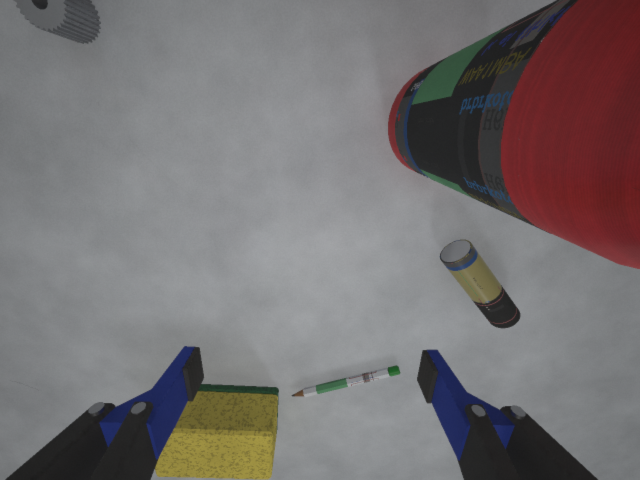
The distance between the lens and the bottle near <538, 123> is 5.0 centimeters.
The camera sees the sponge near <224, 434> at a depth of 19.5 centimeters.
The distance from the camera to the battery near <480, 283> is 17.0 centimeters.
